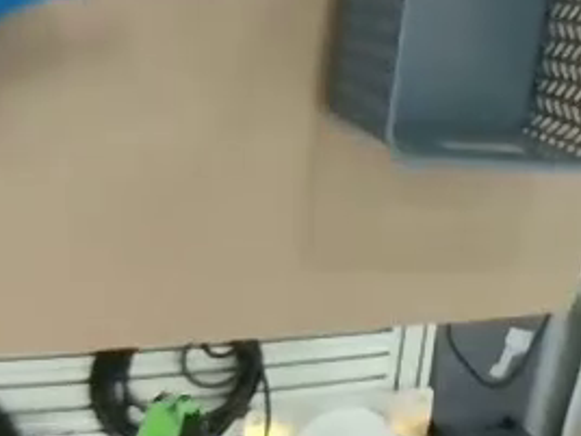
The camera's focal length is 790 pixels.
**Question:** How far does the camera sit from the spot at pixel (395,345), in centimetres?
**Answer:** 89.4 cm or so.

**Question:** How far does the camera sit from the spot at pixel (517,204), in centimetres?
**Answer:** 70.7 cm or so.

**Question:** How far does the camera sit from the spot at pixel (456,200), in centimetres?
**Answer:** 68.5 cm or so.

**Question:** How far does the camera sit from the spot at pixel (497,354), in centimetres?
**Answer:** 202.0 cm or so.

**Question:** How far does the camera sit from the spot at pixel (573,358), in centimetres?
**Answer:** 204.4 cm or so.

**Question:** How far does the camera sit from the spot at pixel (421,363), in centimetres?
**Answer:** 91.2 cm or so.

